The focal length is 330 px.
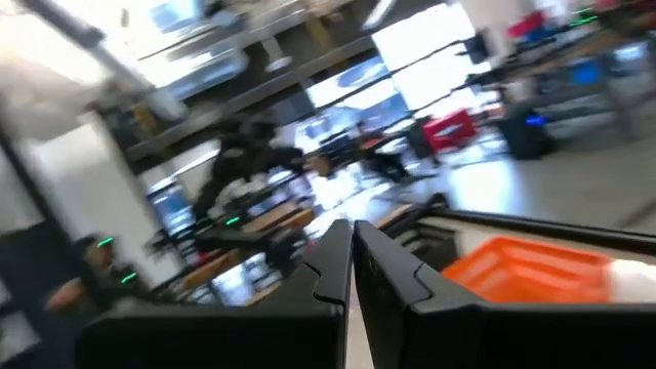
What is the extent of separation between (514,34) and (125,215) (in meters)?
4.112

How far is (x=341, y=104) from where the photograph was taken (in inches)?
149.79

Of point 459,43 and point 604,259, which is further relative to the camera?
point 459,43

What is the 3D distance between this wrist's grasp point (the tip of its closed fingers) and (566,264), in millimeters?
351

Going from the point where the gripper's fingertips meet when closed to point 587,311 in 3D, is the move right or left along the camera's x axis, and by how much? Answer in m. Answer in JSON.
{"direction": "right", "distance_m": 0.018}

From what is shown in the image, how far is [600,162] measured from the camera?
2457mm

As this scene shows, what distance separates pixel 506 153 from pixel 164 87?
3595 millimetres

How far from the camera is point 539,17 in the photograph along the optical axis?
10.116 ft

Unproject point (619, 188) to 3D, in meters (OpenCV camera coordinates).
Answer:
(1.793, 0.029, 2.033)

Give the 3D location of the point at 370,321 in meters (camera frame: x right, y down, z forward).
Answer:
(0.011, 0.035, 0.085)

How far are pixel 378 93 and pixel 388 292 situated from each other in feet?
12.862

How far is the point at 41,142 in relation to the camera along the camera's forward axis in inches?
117.30

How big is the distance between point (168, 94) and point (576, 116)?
394.6 cm

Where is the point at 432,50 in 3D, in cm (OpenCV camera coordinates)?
(116.7, -147.4, 371.3)

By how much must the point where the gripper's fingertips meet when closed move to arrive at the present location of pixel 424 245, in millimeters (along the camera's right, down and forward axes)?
(174, 99, 523)

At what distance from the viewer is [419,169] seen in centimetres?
392.6

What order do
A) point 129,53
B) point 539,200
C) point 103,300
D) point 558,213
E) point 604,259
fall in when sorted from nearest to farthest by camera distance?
point 604,259, point 103,300, point 558,213, point 539,200, point 129,53

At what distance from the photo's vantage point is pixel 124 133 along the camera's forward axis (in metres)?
3.332

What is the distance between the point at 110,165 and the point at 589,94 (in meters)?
4.452

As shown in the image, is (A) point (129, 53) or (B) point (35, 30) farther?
(A) point (129, 53)

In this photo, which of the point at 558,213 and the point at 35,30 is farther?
the point at 35,30

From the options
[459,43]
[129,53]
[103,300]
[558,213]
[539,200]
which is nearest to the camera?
[103,300]

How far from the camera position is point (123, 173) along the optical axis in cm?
324.8

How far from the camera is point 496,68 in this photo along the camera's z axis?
11.049ft

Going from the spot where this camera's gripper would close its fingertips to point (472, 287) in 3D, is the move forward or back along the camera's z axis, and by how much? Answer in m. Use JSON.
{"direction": "forward", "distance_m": 0.319}

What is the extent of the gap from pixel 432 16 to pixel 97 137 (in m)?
3.663

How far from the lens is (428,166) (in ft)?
12.861
